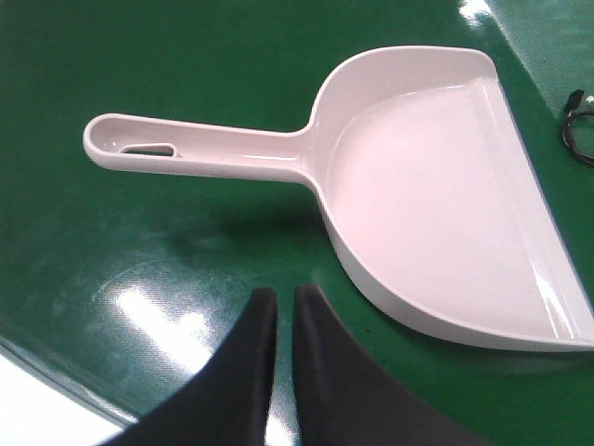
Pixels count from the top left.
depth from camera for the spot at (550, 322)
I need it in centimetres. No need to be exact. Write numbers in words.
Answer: Twenty-seven centimetres.
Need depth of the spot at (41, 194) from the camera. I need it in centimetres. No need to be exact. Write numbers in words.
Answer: Thirty-four centimetres.
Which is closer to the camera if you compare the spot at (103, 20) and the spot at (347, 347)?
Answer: The spot at (347, 347).
